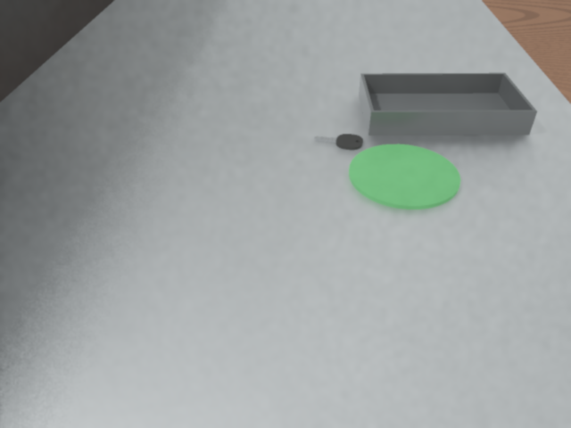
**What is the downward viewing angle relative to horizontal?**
39 degrees

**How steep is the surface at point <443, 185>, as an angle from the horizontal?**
0 degrees

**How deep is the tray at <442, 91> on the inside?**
1.0 inches

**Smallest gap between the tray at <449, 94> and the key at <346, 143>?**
0.5 inches

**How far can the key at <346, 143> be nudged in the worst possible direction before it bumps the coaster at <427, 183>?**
0.4 inches

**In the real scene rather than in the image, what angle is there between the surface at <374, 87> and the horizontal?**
90 degrees

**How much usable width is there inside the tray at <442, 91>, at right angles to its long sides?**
3.6 inches

